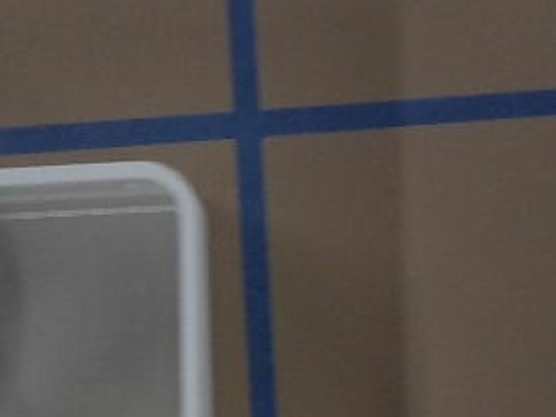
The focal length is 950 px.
Query: Checking: how far is the surface at (x=460, y=82) from the surface at (x=385, y=289) in cm? Tell me briefly.
Result: Just about 8.2 centimetres.
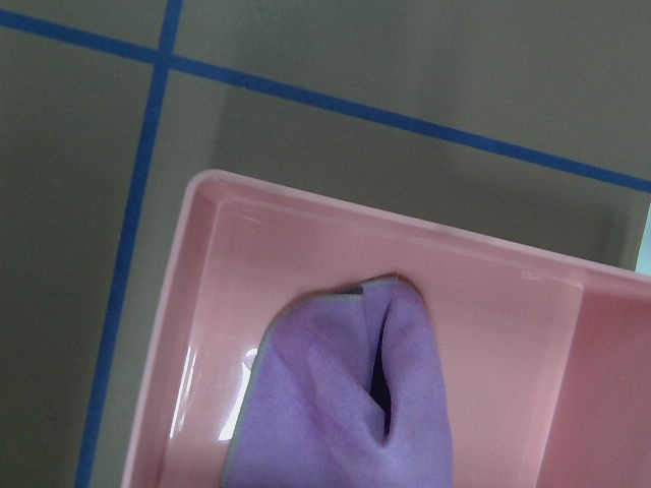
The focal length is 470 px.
Query: Checking: how far is the surface at (x=378, y=129) from the surface at (x=293, y=328) in cm? Tell me briefly.
Result: Just about 16.3 centimetres.
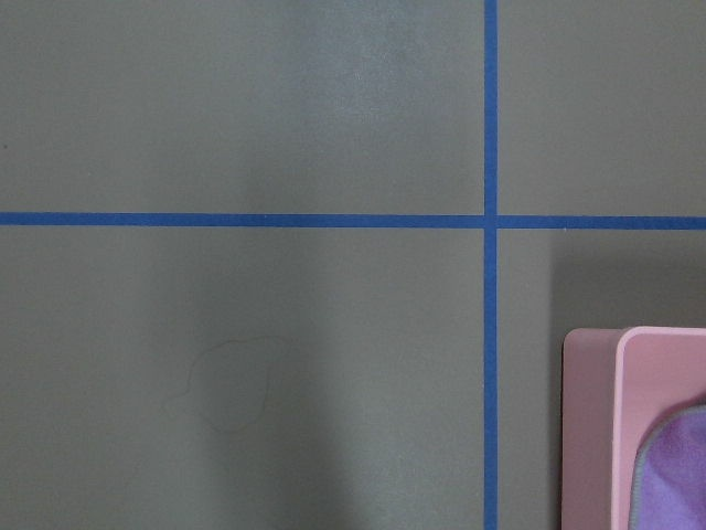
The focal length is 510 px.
Query: Checking: how far is the surface at (x=177, y=264) from the surface at (x=396, y=457) in cm? Tell me briefly.
Result: Just about 22.2 centimetres.
